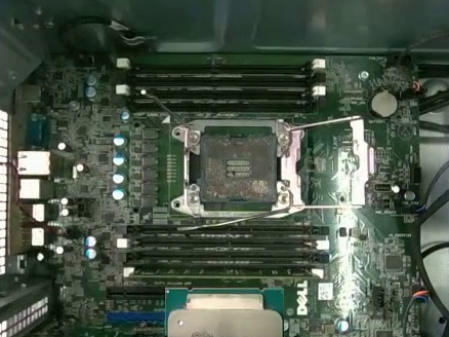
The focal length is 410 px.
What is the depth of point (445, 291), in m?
0.326
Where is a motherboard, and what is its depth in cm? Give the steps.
Position in the image: (220, 172)
Edge pixels: (48, 222), (408, 228)
Apparent span = sqrt((408 - 48)^2 + (228 - 222)^2) = 360 px
True span: about 27.9 cm
Distance from the camera = focal length * true span / apparent span = 410 * 27.9 / 360 = 31.8 cm
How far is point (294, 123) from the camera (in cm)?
31.8
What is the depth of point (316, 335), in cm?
31.3
